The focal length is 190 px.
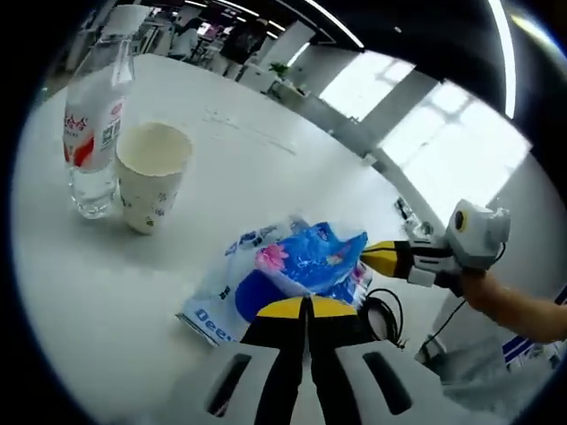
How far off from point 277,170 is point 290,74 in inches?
238.72

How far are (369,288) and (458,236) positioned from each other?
187mm

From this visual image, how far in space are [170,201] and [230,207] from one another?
103 millimetres

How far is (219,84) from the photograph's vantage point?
60.4cm

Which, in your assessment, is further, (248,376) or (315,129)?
(315,129)

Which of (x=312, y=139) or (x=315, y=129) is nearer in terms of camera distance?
(x=312, y=139)

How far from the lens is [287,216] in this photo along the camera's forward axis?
0.298 meters

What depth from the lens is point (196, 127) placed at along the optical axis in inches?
12.34

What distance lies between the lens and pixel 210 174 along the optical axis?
256 millimetres

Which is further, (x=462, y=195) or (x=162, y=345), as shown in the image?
(x=462, y=195)

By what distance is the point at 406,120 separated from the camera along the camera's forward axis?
211.8 cm

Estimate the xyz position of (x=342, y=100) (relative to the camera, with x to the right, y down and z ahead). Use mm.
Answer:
(1130, -2256, 3195)

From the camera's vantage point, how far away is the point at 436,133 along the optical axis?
68.43 inches

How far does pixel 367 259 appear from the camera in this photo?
0.208 m

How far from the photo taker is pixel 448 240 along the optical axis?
0.563 feet

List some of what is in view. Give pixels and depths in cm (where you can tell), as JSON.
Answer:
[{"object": "round white table", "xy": [264, 149], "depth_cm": 41.1}, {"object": "water bottle", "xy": [90, 131]}, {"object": "blue plastic packet", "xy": [295, 266], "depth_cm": 15.9}, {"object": "paper cup", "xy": [150, 183], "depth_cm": 10.4}]

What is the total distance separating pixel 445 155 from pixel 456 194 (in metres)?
0.536

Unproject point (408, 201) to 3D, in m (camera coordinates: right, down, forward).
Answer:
(1.554, -0.144, 1.995)
